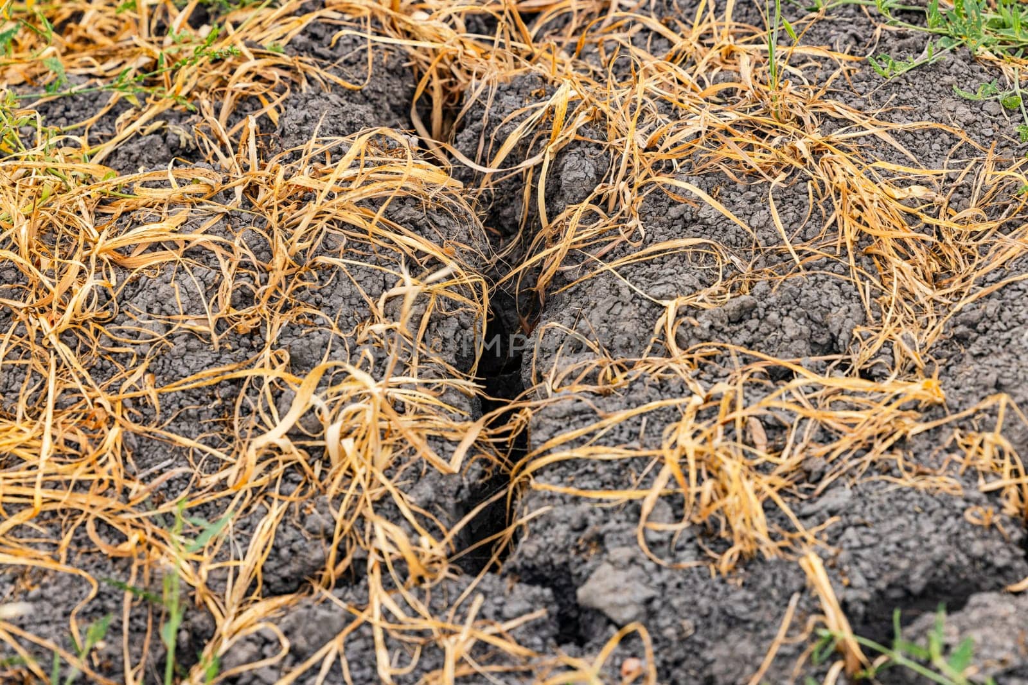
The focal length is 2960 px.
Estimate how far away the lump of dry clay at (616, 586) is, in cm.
135.1
